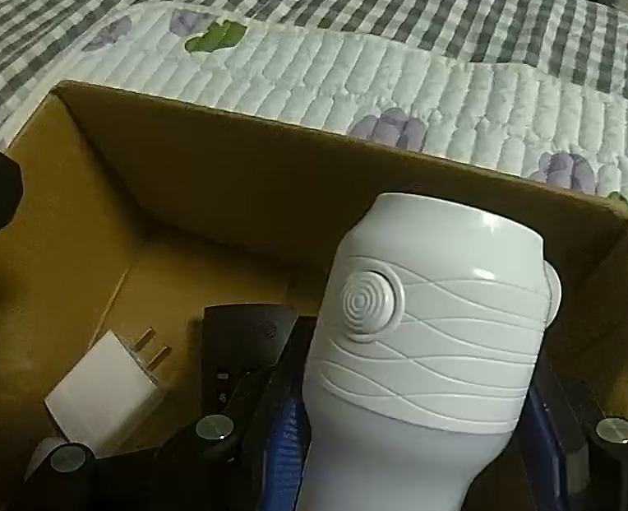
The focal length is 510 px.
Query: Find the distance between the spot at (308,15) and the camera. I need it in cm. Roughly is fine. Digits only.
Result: 34
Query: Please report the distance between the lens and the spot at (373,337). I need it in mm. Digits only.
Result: 81
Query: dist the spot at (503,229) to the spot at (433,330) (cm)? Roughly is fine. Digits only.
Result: 2
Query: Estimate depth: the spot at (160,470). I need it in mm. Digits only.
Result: 71
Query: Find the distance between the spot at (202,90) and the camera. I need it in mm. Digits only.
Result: 311
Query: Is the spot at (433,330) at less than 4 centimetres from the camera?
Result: nope
